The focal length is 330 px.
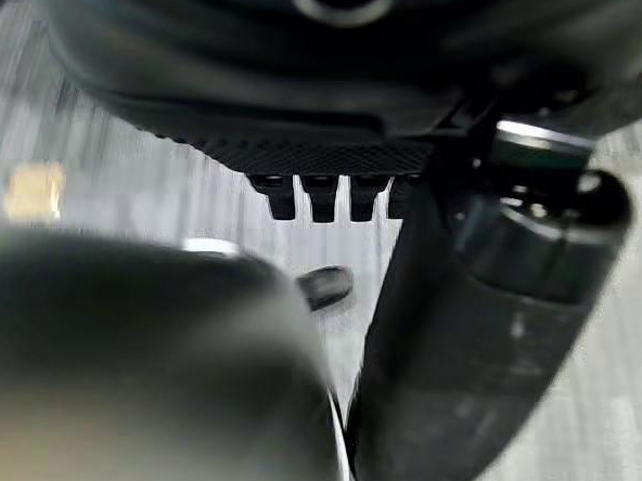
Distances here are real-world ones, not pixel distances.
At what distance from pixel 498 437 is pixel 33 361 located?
0.584 ft

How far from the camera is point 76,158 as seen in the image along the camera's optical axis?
760mm

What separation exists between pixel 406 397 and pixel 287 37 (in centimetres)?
6.0

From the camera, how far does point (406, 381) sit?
5.8 cm

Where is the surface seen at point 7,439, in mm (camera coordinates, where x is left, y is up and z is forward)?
(108, -68, 114)

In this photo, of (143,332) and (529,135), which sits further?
(143,332)

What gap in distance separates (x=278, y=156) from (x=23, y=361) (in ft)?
0.51

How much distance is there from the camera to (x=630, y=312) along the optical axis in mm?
567

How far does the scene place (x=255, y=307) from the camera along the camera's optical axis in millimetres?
178

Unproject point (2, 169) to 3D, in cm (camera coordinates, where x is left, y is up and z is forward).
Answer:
(69.1, 15.3, 76.3)

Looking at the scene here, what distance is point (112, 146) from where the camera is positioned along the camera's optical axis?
30.07 inches

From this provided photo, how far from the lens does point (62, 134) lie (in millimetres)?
783

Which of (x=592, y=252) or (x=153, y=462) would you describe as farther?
(x=153, y=462)

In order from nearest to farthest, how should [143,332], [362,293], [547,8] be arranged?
1. [547,8]
2. [143,332]
3. [362,293]

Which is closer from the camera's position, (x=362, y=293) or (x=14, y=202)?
(x=362, y=293)

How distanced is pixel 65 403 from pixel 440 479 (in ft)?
0.41

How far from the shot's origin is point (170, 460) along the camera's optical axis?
3.66 inches

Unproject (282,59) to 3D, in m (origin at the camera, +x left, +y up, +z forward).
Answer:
(0.005, 0.022, 0.042)

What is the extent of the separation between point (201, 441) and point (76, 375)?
66 millimetres

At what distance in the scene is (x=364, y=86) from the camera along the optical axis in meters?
0.04

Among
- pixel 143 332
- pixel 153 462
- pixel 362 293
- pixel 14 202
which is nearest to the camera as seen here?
pixel 153 462

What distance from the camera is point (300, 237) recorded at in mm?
661

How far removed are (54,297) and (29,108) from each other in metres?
0.92
